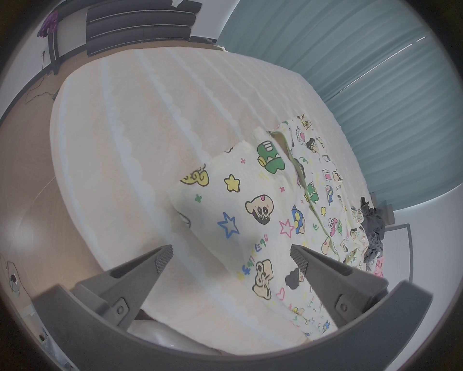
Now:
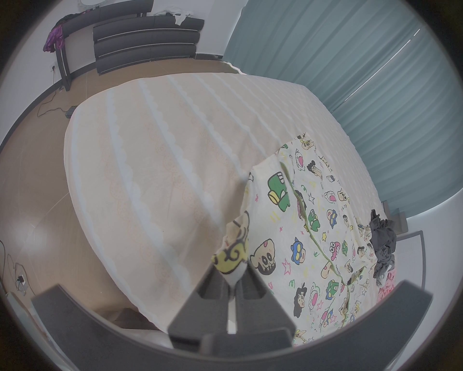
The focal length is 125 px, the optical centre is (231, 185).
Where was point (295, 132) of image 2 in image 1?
[292, 112]
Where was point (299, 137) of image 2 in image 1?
[298, 117]
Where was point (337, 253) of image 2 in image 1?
[335, 230]
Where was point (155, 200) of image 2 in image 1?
[148, 156]
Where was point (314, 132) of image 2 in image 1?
[309, 116]
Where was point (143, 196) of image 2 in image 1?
[134, 152]
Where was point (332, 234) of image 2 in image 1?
[329, 211]
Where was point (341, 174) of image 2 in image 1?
[334, 157]
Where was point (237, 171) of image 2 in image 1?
[237, 136]
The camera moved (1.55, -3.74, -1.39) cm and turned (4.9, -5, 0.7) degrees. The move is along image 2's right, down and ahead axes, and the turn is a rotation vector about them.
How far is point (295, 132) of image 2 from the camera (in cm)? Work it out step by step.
In image 1: (292, 112)
Lens distortion: too large to triangulate
Estimated depth ≈ 34.4 cm
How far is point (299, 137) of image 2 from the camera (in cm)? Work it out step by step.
In image 1: (298, 117)
Lens distortion: too large to triangulate
Estimated depth ≈ 32.2 cm
